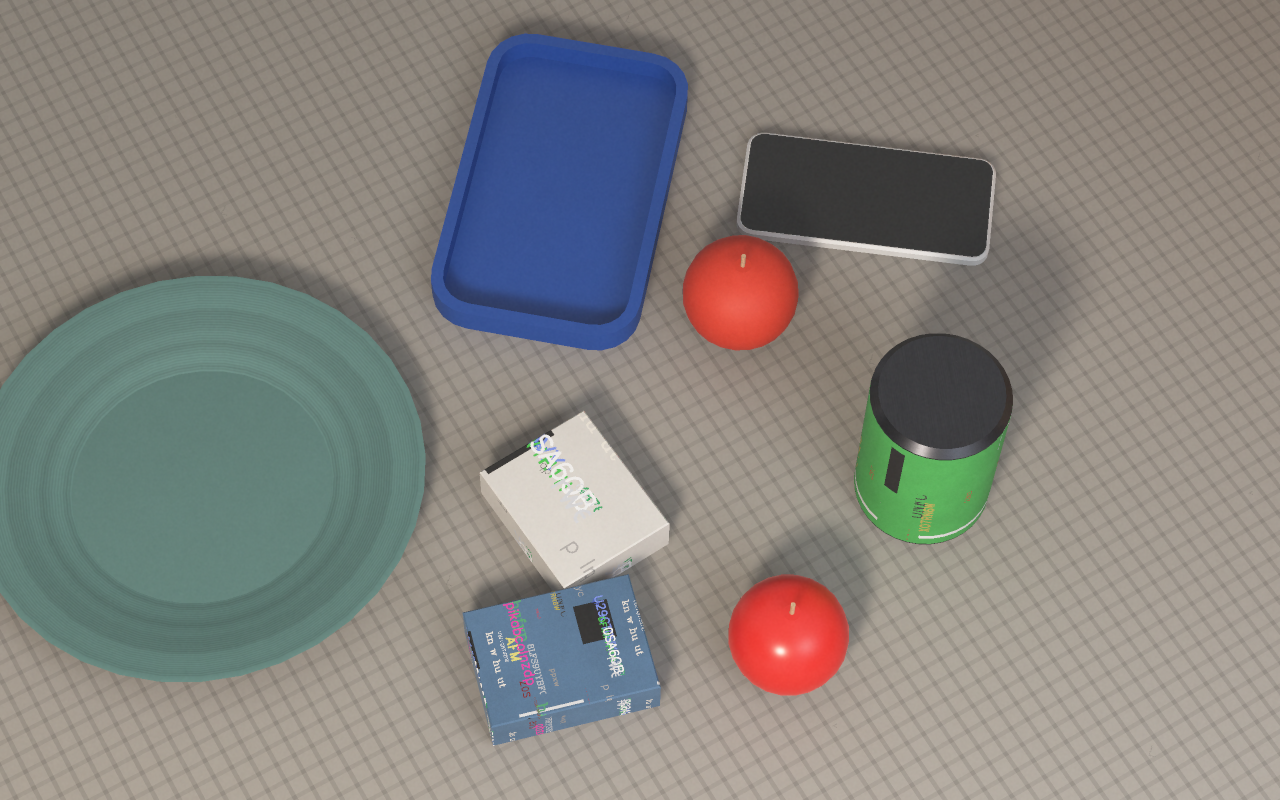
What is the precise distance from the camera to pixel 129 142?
1624mm

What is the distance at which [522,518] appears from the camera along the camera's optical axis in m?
1.48

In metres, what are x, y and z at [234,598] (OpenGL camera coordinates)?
(-0.217, -0.106, -1.483)

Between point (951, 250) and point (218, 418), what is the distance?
0.42 m

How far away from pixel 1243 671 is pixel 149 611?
58.2 cm

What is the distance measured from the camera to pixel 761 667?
142.7cm

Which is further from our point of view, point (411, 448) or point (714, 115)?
point (714, 115)

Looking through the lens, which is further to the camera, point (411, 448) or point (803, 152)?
point (803, 152)

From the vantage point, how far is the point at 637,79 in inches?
64.77

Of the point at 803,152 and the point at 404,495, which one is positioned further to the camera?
the point at 803,152

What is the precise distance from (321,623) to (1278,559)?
517 millimetres

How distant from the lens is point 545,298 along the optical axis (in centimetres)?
157.4

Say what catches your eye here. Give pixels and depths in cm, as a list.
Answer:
- box (561, 659): 144.5 cm
- plate (203, 478): 151.7 cm

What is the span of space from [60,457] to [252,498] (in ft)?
0.36

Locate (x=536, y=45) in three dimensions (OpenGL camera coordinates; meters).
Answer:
(-0.061, 0.210, -1.641)

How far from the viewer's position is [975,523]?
151.4cm

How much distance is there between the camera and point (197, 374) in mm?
1547

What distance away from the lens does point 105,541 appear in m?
1.50
